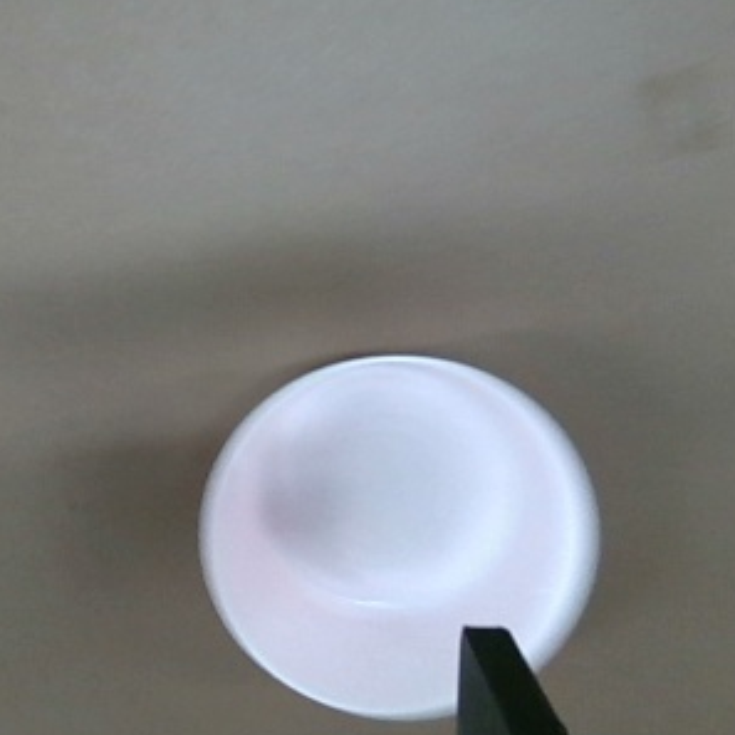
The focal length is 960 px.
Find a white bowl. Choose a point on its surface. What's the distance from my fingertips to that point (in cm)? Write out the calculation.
Where the fingertips would meet: pixel (180, 645), depth: about 16.4 cm
White bowl: pixel (399, 501), depth: about 33.9 cm
Forward = object depth - fingertip depth = 33.9 - 16.4 = 17.5 cm
Right of the fingertips: about 6.7 cm
Down from the fingertips: about 1.5 cm
Straight-line distance = sqrt(forward^2 + right^2 + down^2) = sqrt(17.5^2 + 6.7^2 + 1.5^2) = 18.8 cm
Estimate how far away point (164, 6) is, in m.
0.322
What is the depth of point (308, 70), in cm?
32.2
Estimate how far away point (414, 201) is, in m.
0.327
